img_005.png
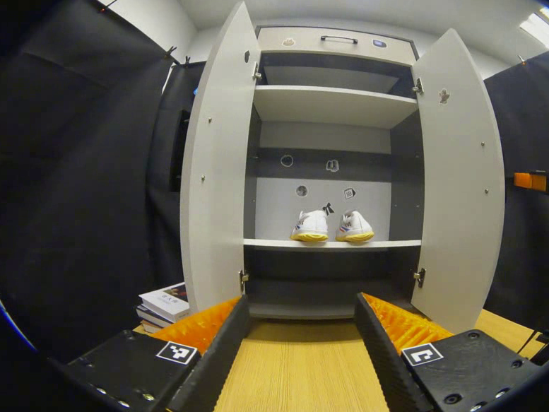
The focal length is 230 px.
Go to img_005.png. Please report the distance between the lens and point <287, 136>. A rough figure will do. 779 mm
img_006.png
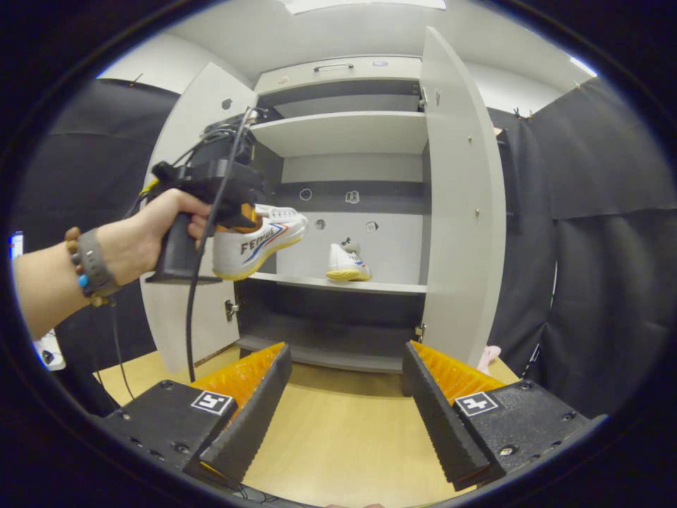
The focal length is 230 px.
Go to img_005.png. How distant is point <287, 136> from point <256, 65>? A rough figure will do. 315 mm
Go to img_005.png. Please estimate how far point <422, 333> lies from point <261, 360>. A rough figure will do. 562 mm
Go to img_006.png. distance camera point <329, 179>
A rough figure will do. 761 mm
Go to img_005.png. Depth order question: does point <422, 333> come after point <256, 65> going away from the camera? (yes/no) no
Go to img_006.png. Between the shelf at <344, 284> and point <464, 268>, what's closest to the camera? point <464, 268>
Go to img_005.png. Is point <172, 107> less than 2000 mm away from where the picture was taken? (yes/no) yes
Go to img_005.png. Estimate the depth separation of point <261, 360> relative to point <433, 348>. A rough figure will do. 408 mm
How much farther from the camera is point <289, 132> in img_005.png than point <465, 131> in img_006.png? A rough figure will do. 562 mm
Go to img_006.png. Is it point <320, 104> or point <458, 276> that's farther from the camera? point <320, 104>
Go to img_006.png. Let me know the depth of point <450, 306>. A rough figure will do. 281 mm
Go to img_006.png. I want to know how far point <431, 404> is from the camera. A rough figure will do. 78 mm
